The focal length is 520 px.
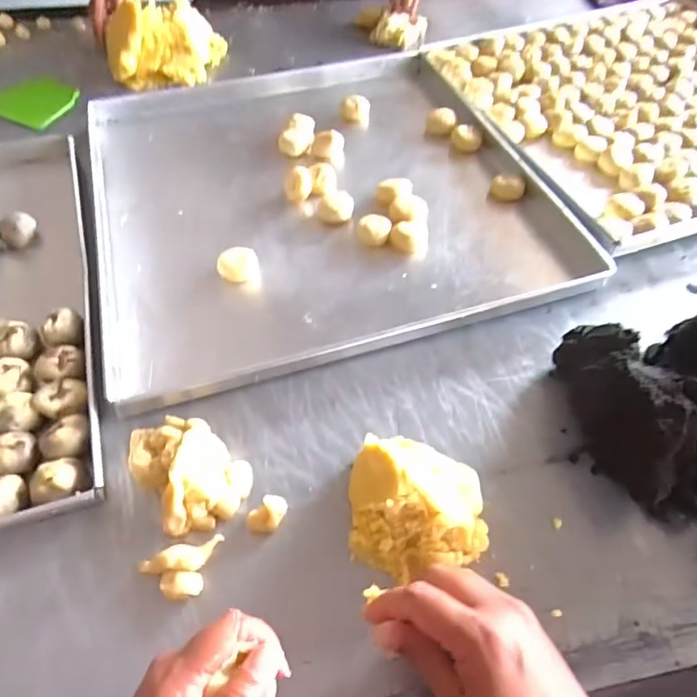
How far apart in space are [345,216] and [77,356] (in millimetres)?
320

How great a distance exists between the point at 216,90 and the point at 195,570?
670 millimetres

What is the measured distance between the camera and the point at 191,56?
31.24 inches

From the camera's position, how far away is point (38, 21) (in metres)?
0.889

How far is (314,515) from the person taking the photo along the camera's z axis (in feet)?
1.375

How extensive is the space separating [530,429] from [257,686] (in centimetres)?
29.8

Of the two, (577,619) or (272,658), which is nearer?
(272,658)

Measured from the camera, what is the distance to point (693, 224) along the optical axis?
1.883ft

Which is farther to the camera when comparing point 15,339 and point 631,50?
point 631,50

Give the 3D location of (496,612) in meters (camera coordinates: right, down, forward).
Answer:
(0.085, 0.152, 0.302)

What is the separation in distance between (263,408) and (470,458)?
188 mm

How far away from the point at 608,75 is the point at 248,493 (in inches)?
30.58

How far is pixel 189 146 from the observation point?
71.6cm

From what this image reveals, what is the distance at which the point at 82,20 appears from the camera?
897 mm

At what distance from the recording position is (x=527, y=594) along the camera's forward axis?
1.253ft

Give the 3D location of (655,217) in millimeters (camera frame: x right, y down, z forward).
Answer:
(334, -142, 570)

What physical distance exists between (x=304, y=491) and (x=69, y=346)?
25.5 centimetres

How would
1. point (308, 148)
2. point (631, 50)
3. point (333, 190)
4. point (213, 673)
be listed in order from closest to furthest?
point (213, 673) < point (333, 190) < point (308, 148) < point (631, 50)

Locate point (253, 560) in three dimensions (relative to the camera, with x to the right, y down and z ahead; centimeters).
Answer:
(-7.3, 16.2, 39.9)

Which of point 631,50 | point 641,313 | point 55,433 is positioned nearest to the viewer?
point 55,433

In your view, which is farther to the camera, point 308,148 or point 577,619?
point 308,148

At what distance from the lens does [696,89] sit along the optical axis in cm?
73.8

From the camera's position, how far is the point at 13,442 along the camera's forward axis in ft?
1.384
